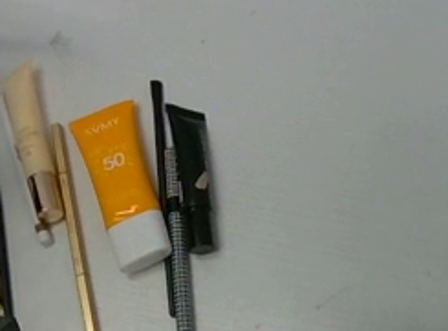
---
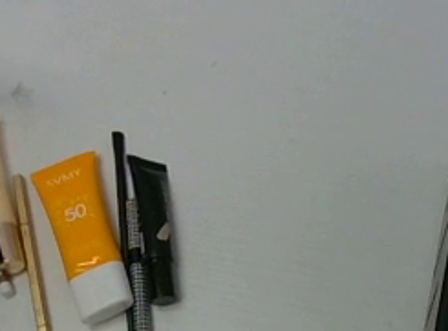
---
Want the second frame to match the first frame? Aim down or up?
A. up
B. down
B
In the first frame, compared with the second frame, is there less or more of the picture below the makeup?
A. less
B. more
B
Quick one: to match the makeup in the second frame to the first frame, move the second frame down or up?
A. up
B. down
A
